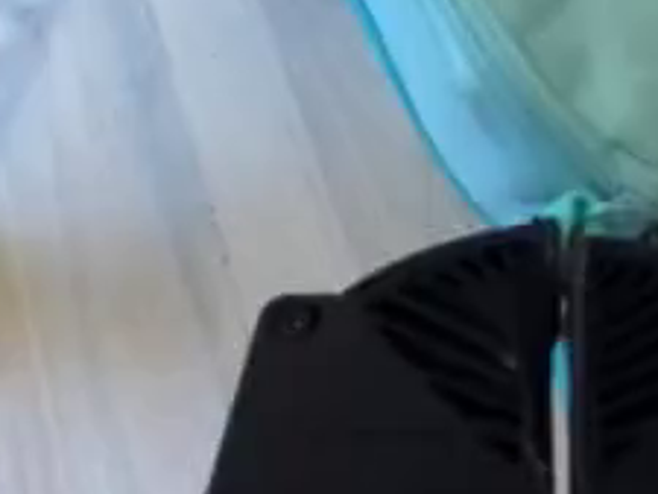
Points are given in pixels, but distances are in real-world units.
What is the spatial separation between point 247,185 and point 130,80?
0.08 meters

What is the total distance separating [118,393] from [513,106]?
8.86 inches

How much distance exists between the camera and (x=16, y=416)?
43.3 centimetres

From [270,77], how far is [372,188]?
0.216ft

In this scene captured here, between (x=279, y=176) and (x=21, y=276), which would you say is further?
(x=21, y=276)

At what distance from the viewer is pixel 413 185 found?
34.0cm

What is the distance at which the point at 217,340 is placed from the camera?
0.38 m

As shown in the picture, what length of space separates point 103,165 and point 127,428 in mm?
101

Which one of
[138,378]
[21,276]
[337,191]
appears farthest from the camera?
[21,276]

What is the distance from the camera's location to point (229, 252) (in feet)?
1.25

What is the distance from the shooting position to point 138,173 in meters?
0.42

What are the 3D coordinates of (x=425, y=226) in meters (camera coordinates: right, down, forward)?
(0.030, -0.006, 0.334)

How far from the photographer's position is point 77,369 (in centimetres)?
41.8

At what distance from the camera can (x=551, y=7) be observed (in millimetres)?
230

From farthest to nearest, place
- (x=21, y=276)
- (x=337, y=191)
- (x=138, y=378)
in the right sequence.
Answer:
(x=21, y=276)
(x=138, y=378)
(x=337, y=191)

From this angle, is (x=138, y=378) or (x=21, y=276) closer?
(x=138, y=378)

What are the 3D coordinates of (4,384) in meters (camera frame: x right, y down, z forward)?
(-0.118, 0.050, 0.441)

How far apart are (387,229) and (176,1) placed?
0.474 ft

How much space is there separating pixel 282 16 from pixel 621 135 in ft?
0.63

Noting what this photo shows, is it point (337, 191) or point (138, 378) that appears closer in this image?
point (337, 191)

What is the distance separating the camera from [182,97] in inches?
16.26

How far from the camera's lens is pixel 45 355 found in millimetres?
430

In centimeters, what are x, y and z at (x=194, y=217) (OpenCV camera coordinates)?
(-4.6, -1.1, 39.7)
